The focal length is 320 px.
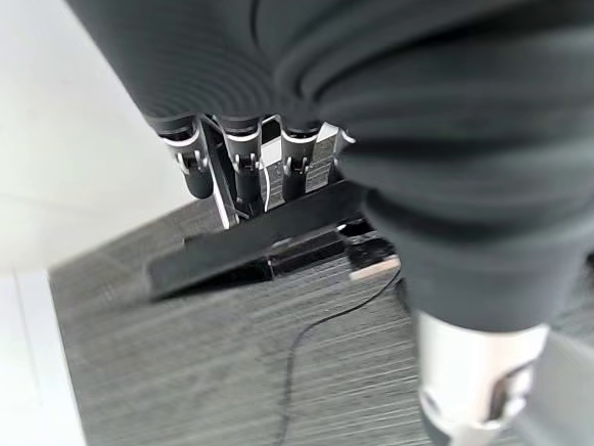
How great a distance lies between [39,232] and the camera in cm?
76.0

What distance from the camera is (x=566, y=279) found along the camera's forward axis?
0.067 m

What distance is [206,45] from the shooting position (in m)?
0.066

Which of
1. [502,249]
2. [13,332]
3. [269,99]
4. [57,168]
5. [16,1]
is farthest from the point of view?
[13,332]

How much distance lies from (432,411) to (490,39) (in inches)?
3.82

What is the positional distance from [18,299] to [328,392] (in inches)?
34.44

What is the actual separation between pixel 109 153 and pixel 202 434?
681 mm

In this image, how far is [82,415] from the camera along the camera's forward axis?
861 mm

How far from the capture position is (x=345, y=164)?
0.077 m

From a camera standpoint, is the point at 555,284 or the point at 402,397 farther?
the point at 402,397

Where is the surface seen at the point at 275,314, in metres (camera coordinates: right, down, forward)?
(-0.049, 0.213, 0.723)

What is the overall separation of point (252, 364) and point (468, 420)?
2.370 ft

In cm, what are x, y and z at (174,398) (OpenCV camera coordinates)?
(-31.3, 44.9, 78.3)

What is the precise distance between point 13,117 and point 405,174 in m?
0.530

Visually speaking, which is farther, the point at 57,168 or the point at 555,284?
the point at 57,168

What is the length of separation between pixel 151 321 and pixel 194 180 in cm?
79.6

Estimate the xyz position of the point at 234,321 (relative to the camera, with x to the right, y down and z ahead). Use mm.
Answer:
(-150, 238, 749)

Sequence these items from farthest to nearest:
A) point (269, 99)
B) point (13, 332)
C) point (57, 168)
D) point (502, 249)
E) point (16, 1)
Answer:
point (13, 332) → point (57, 168) → point (16, 1) → point (269, 99) → point (502, 249)

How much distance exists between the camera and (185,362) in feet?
2.557

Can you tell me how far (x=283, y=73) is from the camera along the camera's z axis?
0.070 m

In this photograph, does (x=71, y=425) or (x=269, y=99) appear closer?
(x=269, y=99)

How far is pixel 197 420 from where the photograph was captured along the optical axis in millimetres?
764

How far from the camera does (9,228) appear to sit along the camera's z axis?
2.240 ft
